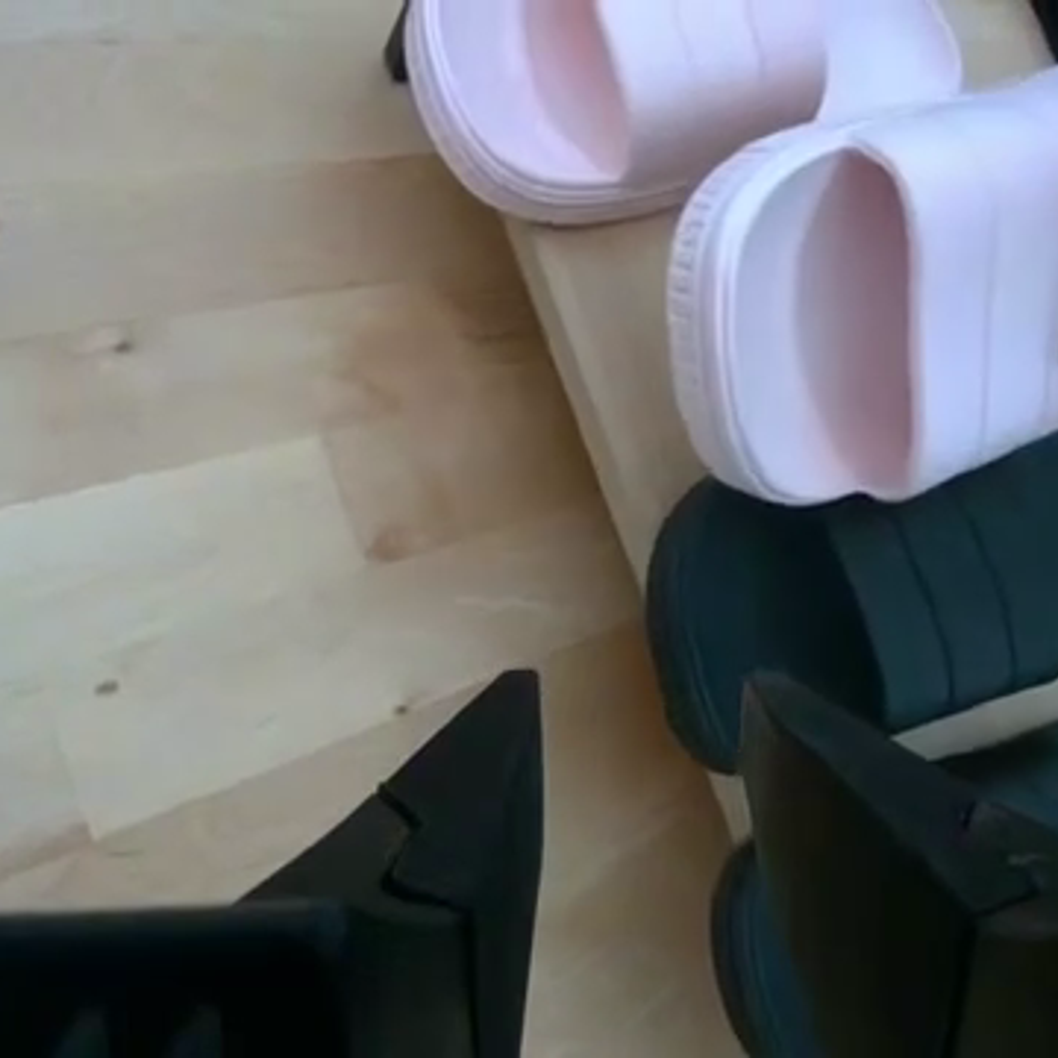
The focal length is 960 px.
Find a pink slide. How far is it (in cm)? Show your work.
Position in the image: (906, 239)
Endpoints: (898, 112), (961, 471)
Apparent size = sqrt((961 - 898)^2 + (471 - 112)^2) = 364 px
Real size: about 9.1 cm
Distance from the camera = focal length * real size / apparent size = 960 * 9.1 / 364 = 24.0 cm
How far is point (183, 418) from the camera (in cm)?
28.5
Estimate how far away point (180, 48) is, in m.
0.314
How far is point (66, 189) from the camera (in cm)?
28.5
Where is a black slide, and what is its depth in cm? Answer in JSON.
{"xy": [912, 601], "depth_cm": 27.4}
